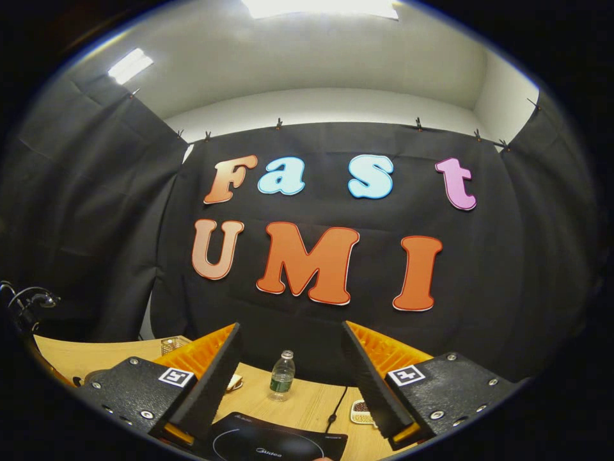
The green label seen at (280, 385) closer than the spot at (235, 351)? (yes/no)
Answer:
No.
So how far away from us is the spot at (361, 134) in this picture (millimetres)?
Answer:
851 mm.
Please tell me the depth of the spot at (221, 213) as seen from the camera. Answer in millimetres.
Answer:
It's 881 mm away.
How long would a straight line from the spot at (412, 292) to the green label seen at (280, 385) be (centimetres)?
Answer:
Just about 51.0 cm.
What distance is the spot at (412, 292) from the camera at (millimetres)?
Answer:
577 mm from the camera.
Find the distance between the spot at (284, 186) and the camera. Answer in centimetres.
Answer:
It's about 83.9 cm away.
